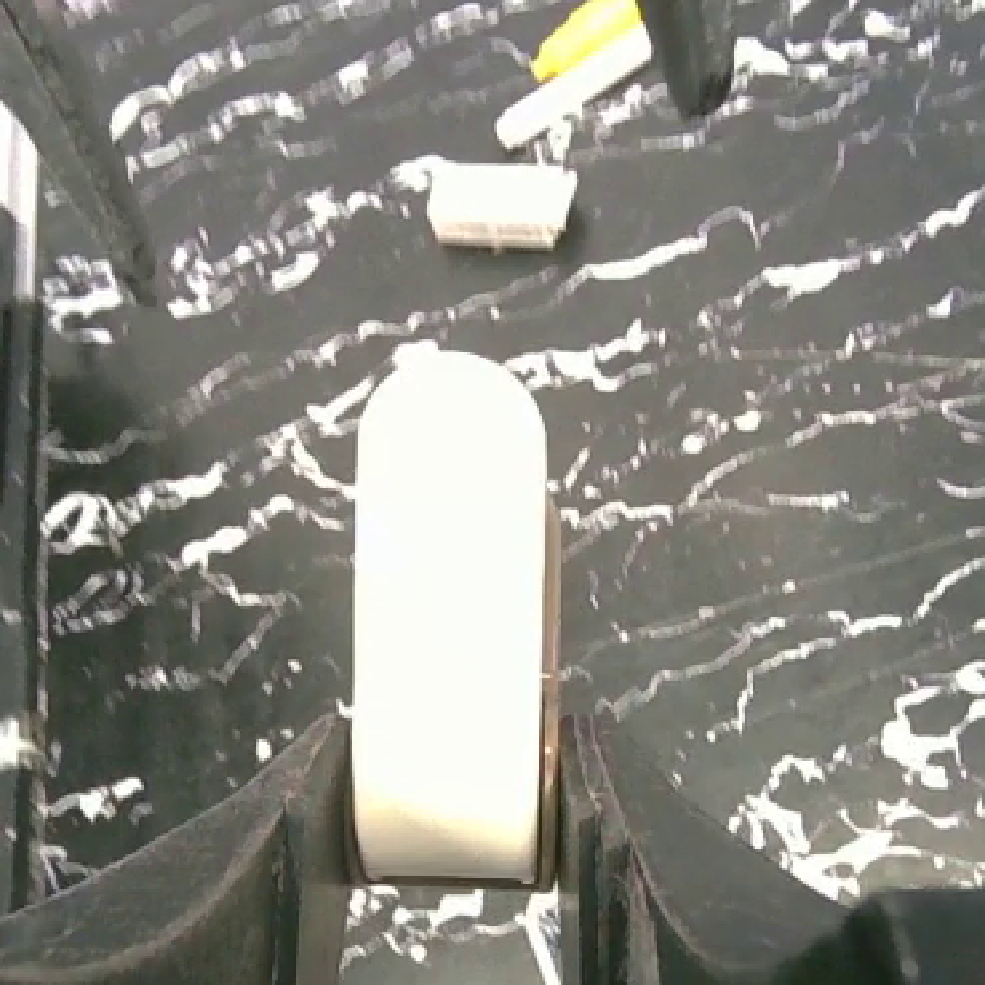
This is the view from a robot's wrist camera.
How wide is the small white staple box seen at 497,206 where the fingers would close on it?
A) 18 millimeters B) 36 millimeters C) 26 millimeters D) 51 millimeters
B

